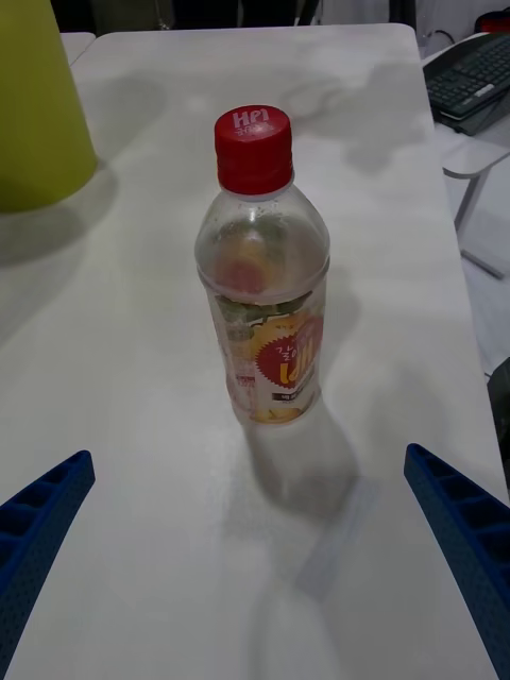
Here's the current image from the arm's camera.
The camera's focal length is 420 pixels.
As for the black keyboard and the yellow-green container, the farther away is the black keyboard.
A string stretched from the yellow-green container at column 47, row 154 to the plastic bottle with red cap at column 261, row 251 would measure 39 cm.
